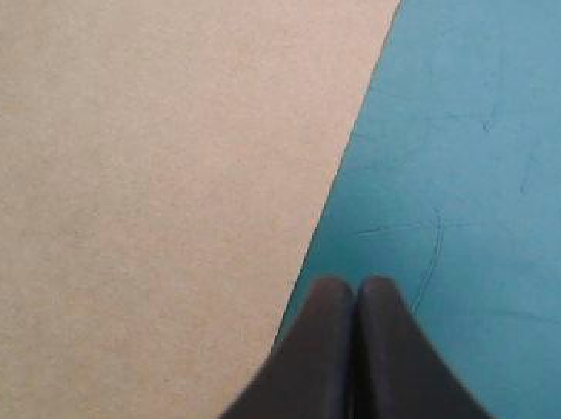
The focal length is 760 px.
Q1. In this picture, how far from the camera is the board at (85, 31) in m? No need to be exact.
A1. around 0.25 m

Q2. How far is it from the spot at (486, 280) over to the board at (85, 31) in m? No need to be exact.
A2. around 0.15 m

Q3. what depth is the spot at (484, 346) at
Give it in m. No need to be exact.
A3. around 0.24 m

